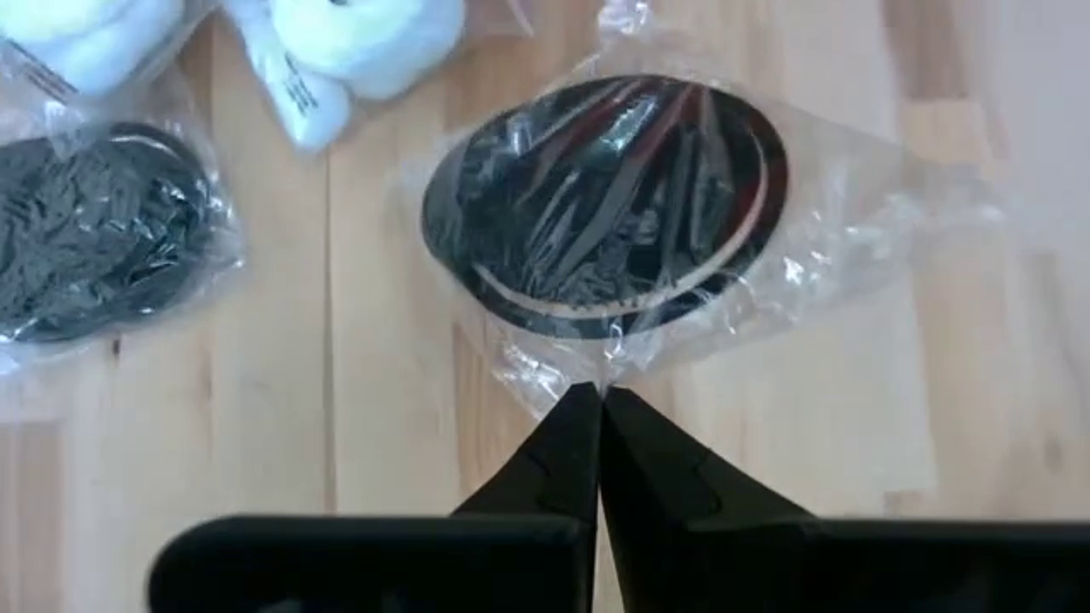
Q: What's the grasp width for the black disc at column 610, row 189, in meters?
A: around 0.09 meters
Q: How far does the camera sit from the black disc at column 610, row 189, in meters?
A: around 0.20 meters
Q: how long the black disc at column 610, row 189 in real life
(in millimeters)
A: around 133 millimeters
